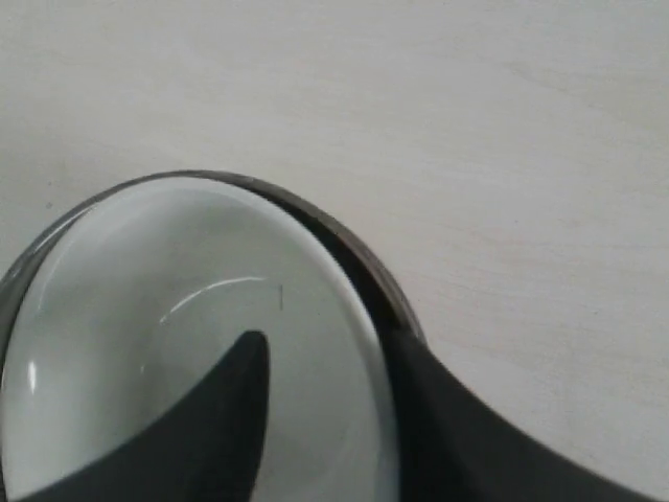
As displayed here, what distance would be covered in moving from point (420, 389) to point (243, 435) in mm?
31

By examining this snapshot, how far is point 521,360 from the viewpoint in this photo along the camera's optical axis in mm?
192

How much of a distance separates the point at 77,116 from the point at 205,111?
7.7cm

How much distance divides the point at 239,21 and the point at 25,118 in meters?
0.134

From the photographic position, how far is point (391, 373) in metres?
0.112

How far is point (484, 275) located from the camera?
7.92 inches

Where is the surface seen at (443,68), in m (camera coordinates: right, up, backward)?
(0.048, 0.070, -0.223)

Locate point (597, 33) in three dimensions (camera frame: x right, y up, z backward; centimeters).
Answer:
(10.5, 7.8, -20.7)

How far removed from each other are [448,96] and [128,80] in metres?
0.167

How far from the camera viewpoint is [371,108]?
22.9 cm

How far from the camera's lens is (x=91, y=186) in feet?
0.873

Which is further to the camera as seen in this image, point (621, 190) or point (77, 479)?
point (621, 190)

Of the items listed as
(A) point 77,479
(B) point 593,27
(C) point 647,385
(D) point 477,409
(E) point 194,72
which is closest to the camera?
(A) point 77,479

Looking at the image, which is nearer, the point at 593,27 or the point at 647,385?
the point at 647,385

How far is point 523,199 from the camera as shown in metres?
0.202

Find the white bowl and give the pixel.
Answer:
[158,345]

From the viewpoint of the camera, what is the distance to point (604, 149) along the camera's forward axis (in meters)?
0.198

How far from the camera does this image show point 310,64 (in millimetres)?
242
